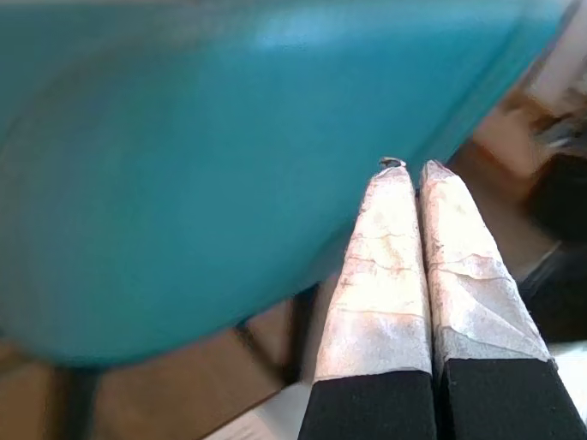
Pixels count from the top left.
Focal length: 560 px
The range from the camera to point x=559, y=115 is 192.9 cm.
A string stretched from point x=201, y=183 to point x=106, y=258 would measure 6.4 cm.
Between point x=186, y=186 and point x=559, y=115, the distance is 198.7 cm.
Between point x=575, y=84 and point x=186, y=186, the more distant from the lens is point x=575, y=84.
